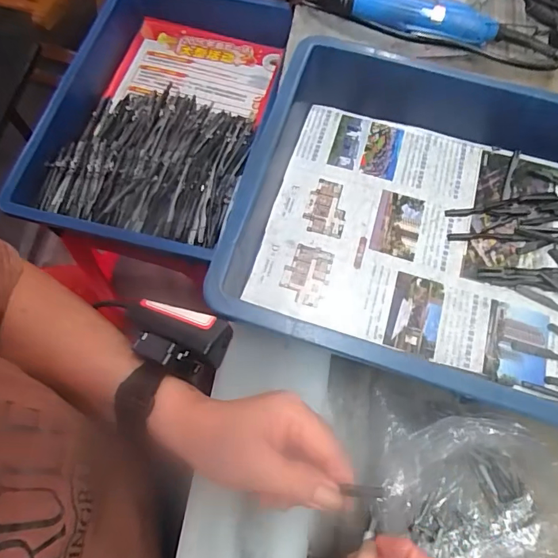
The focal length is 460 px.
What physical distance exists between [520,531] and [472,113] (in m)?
0.361

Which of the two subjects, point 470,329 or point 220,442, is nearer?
point 220,442

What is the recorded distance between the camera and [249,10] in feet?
2.238

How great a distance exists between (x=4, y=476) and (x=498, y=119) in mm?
483

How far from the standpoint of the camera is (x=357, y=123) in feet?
1.565

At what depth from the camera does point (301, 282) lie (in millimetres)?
404

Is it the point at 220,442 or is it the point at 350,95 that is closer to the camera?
the point at 220,442

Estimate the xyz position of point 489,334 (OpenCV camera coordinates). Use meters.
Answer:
(0.184, 0.048, 0.398)

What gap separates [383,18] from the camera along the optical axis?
1.686 feet

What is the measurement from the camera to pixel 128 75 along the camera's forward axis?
707 millimetres

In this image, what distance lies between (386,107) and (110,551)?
17.56 inches

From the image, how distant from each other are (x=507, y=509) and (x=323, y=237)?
0.259 m

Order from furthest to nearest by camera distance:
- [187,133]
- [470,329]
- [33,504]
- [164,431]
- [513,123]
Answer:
[187,133] → [513,123] → [470,329] → [164,431] → [33,504]

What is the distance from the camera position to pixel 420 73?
42.4 centimetres

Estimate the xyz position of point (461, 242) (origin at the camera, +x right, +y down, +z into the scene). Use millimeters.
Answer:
(171, -35, 427)

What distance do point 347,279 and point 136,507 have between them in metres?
0.243

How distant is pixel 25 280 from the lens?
0.334 meters

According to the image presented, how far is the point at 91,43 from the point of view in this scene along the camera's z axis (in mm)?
667

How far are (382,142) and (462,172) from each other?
8.5 cm

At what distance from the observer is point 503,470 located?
364 mm

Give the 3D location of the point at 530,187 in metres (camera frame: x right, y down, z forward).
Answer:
(0.249, -0.091, 0.449)

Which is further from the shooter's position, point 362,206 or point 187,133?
point 187,133

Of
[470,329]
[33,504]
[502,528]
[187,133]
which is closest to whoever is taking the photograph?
[33,504]
